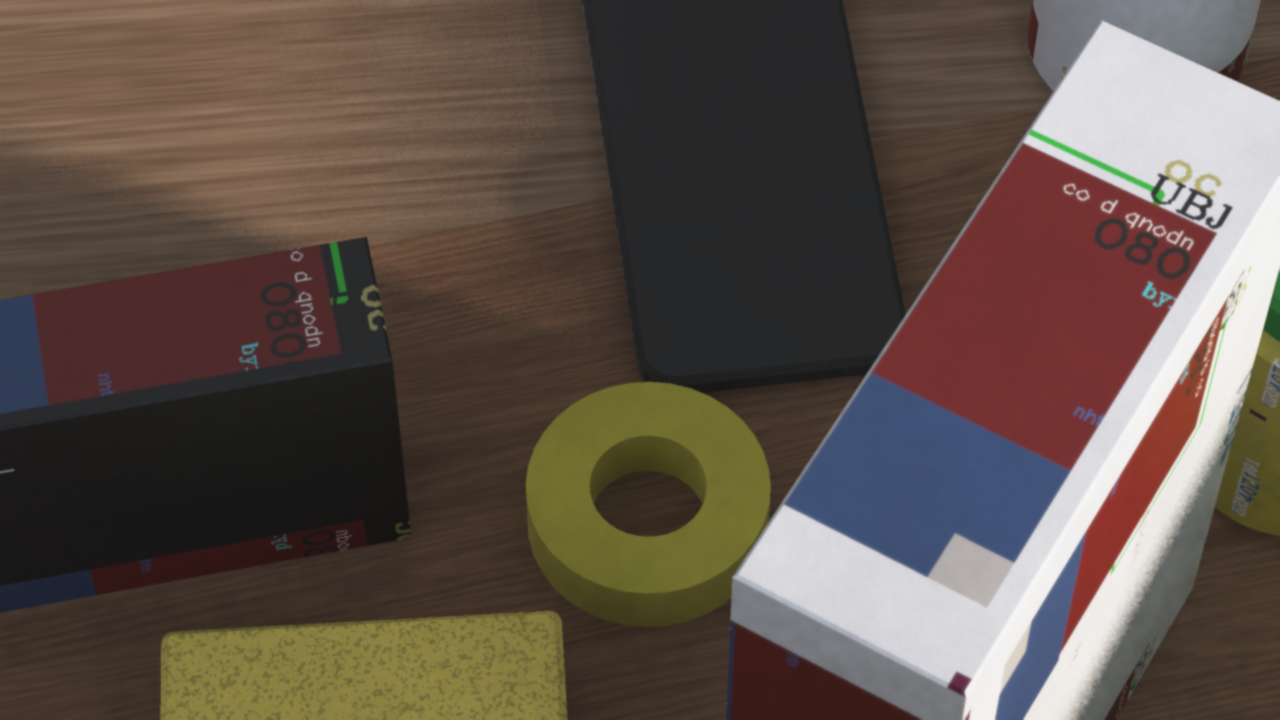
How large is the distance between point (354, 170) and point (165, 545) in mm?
147

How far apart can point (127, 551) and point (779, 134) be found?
232mm

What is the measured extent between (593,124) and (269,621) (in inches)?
7.45

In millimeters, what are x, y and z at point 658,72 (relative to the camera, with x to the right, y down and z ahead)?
(5, -85, 1076)

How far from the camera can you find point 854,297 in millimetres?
1034

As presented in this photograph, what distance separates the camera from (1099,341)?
30.54 inches

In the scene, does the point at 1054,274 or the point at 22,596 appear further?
the point at 22,596

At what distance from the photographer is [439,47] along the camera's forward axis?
1.093 m

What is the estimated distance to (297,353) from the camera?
36.34 inches

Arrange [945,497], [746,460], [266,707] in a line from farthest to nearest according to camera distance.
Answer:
[746,460]
[266,707]
[945,497]

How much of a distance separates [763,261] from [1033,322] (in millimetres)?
267

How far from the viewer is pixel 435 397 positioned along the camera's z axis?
1.025 m

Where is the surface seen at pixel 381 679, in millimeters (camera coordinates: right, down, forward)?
(-67, 83, 935)

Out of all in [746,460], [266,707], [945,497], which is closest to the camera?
[945,497]

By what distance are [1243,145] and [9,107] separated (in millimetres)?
426

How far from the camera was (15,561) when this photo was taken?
96.6 cm

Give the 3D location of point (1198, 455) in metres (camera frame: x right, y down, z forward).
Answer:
(0.136, 0.023, 0.880)

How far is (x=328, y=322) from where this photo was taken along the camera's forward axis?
3.045 ft

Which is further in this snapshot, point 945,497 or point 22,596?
point 22,596

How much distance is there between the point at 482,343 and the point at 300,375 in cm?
12.2

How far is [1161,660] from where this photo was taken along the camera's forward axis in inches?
38.60

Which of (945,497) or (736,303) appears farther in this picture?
(736,303)

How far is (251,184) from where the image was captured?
106.5cm
